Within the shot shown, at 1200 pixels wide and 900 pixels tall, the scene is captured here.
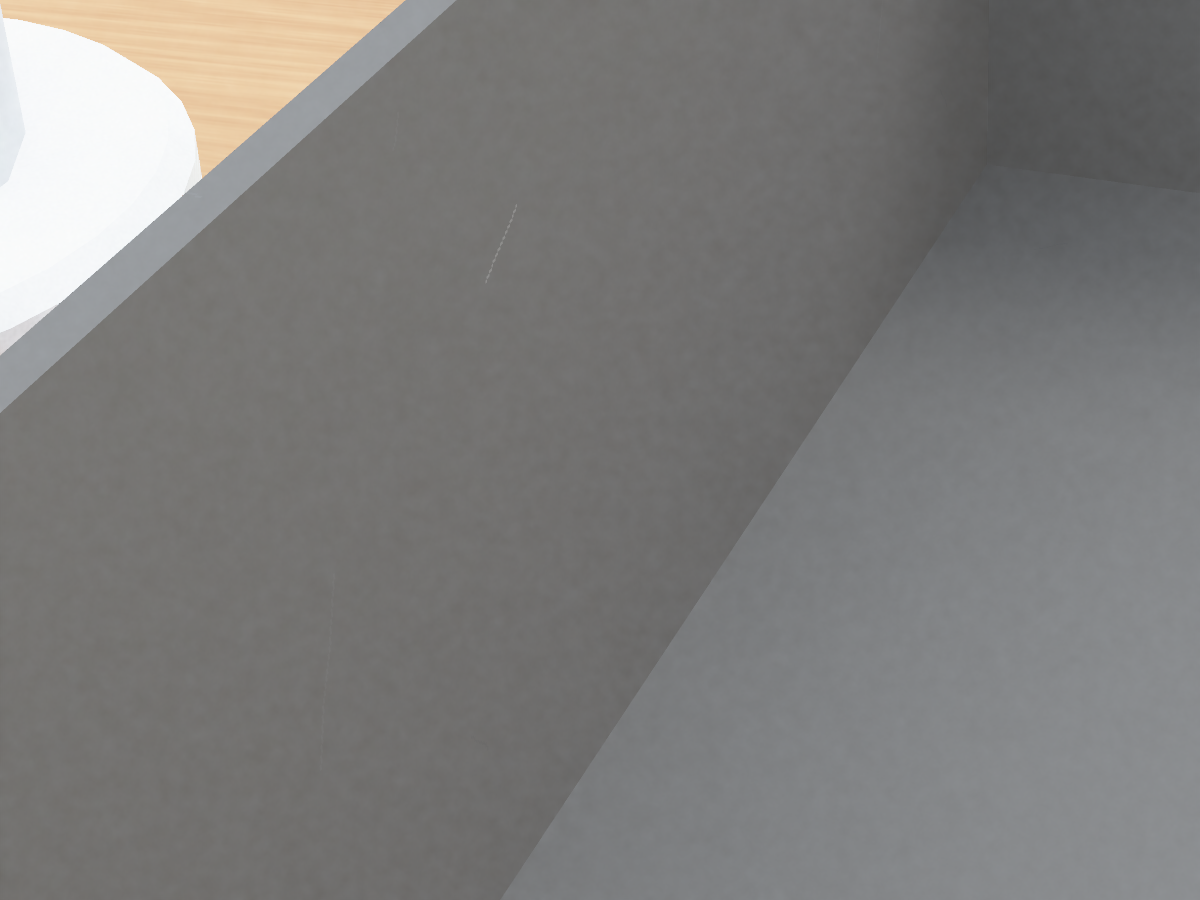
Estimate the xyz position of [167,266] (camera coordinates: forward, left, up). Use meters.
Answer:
(0.245, 0.039, 0.016)

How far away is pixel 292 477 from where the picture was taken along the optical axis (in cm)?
27.3

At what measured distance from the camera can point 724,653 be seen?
38.3cm

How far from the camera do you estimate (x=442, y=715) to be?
317mm

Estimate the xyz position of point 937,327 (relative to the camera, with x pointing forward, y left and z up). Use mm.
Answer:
(454, -56, 20)

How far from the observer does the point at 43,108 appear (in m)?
0.472

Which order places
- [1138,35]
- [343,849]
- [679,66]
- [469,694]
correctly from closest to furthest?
[343,849] → [469,694] → [679,66] → [1138,35]

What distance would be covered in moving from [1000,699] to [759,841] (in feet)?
0.141

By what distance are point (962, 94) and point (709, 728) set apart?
6.11 inches

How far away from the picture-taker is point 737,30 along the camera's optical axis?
0.369 meters

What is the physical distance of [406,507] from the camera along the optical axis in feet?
0.981

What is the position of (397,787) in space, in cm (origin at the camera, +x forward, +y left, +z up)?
(30.9, 2.3, -3.8)

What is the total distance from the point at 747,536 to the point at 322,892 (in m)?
0.127

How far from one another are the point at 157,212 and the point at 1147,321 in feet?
0.536

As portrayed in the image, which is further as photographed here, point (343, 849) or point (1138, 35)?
point (1138, 35)

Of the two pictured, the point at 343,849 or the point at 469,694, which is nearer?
the point at 343,849

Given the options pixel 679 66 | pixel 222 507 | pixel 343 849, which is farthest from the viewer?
pixel 679 66

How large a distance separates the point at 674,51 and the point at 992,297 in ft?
0.419

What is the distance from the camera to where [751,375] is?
0.399 meters

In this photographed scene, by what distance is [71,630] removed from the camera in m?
0.240

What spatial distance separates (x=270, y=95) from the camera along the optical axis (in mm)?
552

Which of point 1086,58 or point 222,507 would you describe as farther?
point 1086,58

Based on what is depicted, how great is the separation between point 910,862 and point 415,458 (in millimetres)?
91
